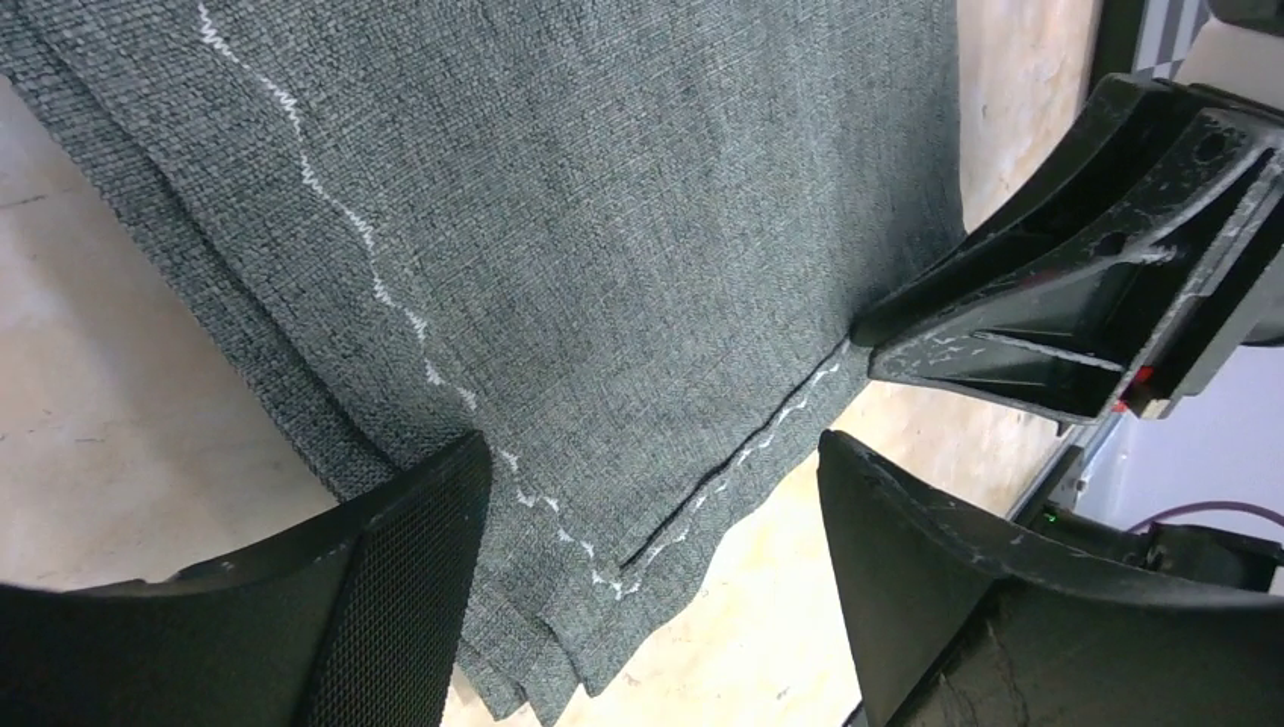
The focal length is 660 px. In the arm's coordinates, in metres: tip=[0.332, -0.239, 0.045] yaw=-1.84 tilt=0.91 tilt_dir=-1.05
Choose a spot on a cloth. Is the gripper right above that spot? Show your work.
Cloth: pixel (536, 223)
Going straight down, the gripper lands at: (580, 416)
Gap right in the picture: about -0.012 m
Gap up in the picture: about 0.050 m
Picture right, in the arm's axes = (cos(yaw), sin(yaw)) = (cos(-1.84), sin(-1.84)) = (-0.266, -0.964)
Picture up, in the arm's axes = (-sin(yaw), cos(yaw)) = (0.964, -0.266)
Move = gap right * picture right + gap up * picture up = -0.012 * (-0.266, -0.964) + 0.050 * (0.964, -0.266) = (0.051, -0.002) m
Goal = tip + move = (0.332, -0.239) + (0.051, -0.002) = (0.383, -0.241) m
Length of the move = sqrt(0.051^2 + (-0.002)^2) = 0.051 m
Lined up (within 0.02 m)? 0.051 >= 0.02, so no
